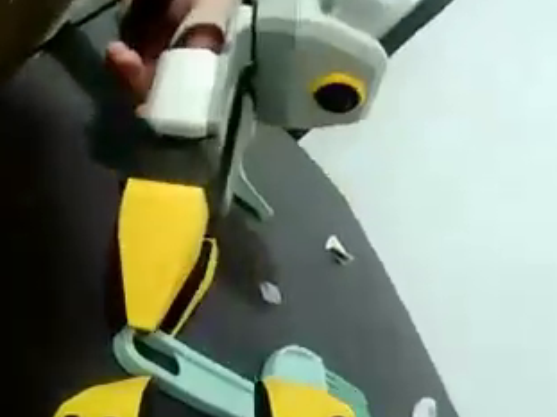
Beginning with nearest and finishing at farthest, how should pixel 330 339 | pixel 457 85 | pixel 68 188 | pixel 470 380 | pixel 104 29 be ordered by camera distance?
1. pixel 68 188
2. pixel 330 339
3. pixel 104 29
4. pixel 470 380
5. pixel 457 85

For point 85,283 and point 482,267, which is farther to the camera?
point 482,267

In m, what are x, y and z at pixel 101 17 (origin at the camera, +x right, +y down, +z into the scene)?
(-0.210, -0.241, 0.387)

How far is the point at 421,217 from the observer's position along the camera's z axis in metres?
0.767

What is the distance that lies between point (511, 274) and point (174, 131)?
2.163 feet

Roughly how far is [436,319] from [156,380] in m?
0.630

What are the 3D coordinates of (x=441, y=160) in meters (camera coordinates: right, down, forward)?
(0.373, -0.106, 0.799)

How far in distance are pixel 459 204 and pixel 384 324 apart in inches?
15.40

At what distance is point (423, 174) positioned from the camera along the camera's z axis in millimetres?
814

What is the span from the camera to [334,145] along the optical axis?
1.066m

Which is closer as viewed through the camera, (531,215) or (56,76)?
(56,76)

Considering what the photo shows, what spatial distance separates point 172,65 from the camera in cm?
12.4

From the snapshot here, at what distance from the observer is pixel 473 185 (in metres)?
0.714

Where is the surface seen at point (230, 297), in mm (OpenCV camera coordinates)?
(-26, 50, 204)

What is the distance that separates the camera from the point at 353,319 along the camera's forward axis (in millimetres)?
357

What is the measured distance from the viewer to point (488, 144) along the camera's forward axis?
0.730 meters

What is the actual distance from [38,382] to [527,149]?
837mm

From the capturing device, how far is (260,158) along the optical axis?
0.505 metres

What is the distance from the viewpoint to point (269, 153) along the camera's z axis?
1.903 ft

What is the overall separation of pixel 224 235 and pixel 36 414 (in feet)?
0.589

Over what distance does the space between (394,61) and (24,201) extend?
3.722ft

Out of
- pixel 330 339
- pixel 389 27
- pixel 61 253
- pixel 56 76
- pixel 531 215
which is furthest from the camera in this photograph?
pixel 389 27
